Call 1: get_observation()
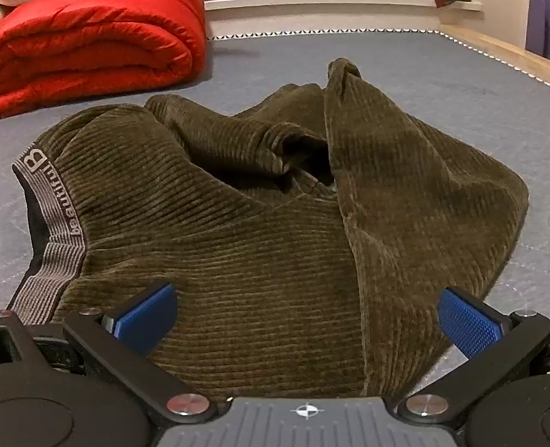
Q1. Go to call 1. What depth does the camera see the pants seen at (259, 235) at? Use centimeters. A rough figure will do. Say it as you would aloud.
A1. thirty-seven centimetres

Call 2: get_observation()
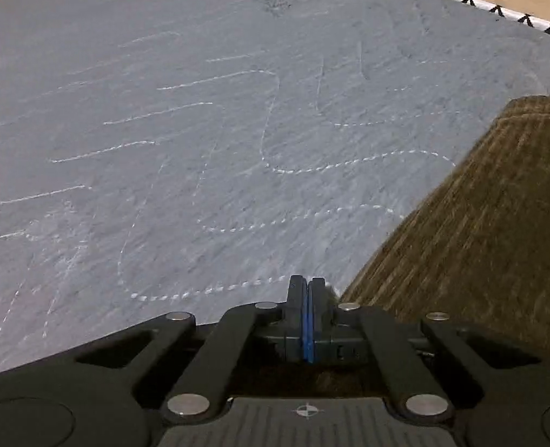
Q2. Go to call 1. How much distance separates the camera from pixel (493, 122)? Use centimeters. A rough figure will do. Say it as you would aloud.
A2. sixty centimetres

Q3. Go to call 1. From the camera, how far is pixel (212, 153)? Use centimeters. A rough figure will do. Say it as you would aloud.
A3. forty-one centimetres

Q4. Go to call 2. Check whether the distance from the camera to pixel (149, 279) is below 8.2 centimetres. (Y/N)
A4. N

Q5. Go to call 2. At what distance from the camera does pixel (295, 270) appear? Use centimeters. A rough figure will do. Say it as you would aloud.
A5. eighteen centimetres

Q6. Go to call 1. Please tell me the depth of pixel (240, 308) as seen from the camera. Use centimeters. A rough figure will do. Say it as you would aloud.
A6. thirty-one centimetres

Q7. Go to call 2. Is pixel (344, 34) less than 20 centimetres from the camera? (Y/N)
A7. N

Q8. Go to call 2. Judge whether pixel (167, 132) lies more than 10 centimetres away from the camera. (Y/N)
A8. Y

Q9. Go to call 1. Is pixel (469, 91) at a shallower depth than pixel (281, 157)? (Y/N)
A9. N

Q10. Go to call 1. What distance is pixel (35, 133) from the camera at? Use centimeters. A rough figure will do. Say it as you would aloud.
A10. seventy centimetres

